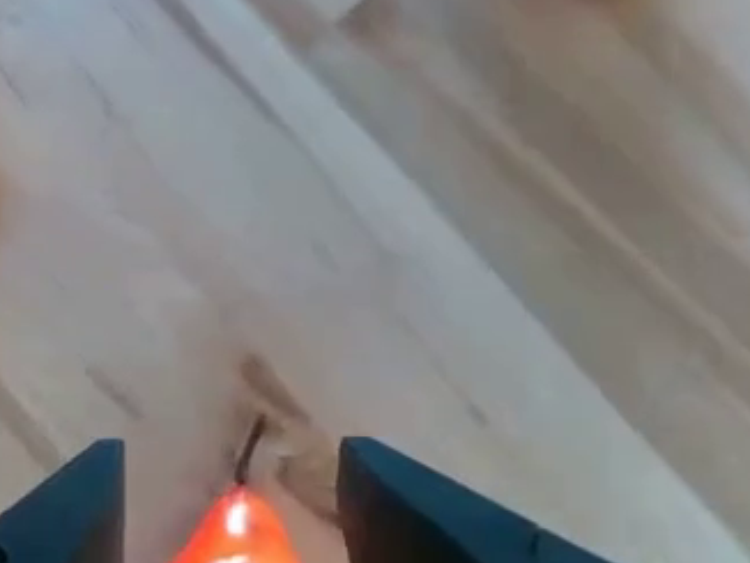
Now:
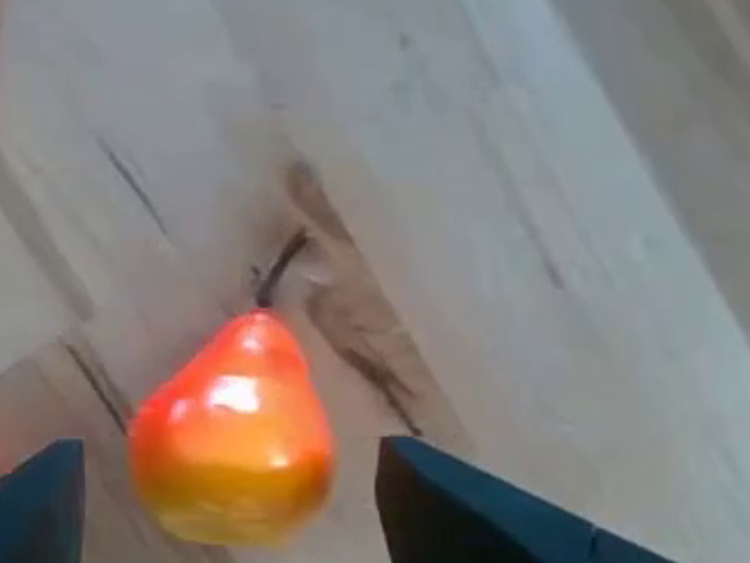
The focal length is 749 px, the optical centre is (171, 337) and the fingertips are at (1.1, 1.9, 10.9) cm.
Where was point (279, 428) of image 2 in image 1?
out of view
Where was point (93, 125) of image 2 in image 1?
[73, 347]
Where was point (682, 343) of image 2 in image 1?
[598, 461]
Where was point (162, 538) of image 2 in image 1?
out of view
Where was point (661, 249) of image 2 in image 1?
[561, 384]
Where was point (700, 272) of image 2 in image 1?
[600, 399]
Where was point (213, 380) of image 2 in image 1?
[209, 561]
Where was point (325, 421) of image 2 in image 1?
out of view
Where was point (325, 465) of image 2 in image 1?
out of view
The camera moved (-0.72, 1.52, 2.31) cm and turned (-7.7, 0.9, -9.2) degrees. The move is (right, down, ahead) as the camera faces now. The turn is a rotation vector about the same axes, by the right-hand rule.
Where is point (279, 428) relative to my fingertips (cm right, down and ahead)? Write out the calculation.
Same point in image 1: out of view, so can't triangulate
Estimated depth ≈ 10.8 cm
Right of the camera = (x - centre x) × depth / focal length = (279 - 171) × 10.8 / 749 = 1.6 cm
Down from the camera = (y - centre y) × depth / focal length = (428 - 337) × 10.8 / 749 = 1.3 cm
From the fingertips = (right, down, depth) - fingertips = (1.6, 1.3, 10.8) - (1.1, 1.9, 10.9) = (0.5, -0.6, -0.1) cm
If I closed now, would that point be between the fingertips? yes
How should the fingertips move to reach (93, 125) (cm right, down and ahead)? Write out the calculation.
Same point in image 1: (73, 347)
Lens distortion: small
With the camera's turn undone = (73, 347) rotated by (7.7, -0.9, 9.2) degrees = (68, 229)
Parallax in y = 229 - 125 = 104 px
Pixels from centre = 229 - 337 = -108 px
Depth = (focal length × move down - pixels from centre × move ahead) / parallax = (749 × 1.52 - (-108) × 2.31) / 104 = (1138.48 - (-249.48)) / 104 = 1387.96 / 104 = 13.3 cm
Right of the camera = (x - centre x) × depth / focal length = (93 - 171) × 13.3 / 749 = -1.4 cm
Down from the camera = (y - centre y) × depth / focal length = (125 - 337) × 13.3 / 749 = -3.8 cm
From the fingertips = (right, down, depth) - fingertips = (-1.4, -3.8, 13.3) - (1.1, 1.9, 10.9) = (-2.5, -5.7, 2.4) cm
If I closed now, would that point be between the fingertips? no
